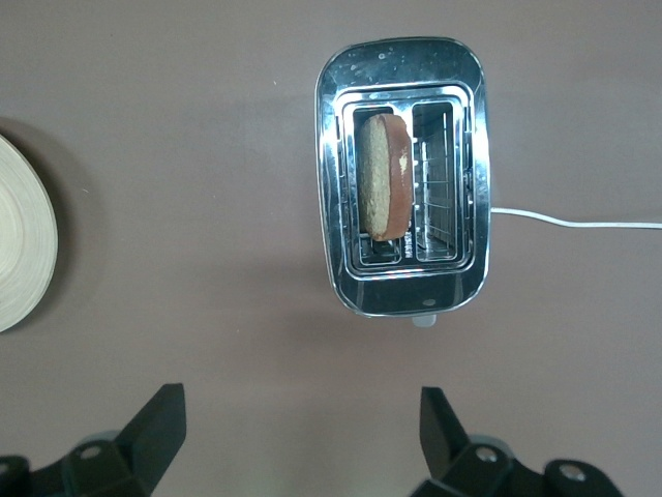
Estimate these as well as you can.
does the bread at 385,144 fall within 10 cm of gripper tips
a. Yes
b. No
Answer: b
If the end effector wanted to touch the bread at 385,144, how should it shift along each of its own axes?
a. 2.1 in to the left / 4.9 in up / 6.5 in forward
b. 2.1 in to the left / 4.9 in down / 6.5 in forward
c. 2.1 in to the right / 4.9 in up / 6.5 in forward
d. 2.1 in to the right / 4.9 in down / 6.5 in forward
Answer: c
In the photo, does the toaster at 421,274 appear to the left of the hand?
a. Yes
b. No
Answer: b
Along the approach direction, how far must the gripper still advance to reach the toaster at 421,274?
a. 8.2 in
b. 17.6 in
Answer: a
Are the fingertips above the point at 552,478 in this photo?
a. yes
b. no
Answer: a
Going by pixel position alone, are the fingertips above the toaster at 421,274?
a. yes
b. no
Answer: b
